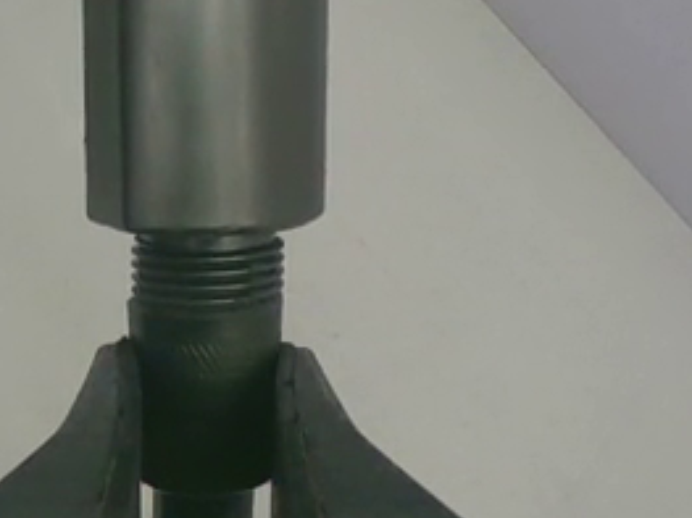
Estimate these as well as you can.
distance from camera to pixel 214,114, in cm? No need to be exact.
Roughly 13 cm.
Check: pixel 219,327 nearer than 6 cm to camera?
no
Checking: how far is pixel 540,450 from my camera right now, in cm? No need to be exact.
50 cm or so.
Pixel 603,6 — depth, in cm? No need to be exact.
69 cm or so.
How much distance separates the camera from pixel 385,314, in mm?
489 mm.
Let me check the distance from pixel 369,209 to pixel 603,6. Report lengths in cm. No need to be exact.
They're about 27 cm apart.
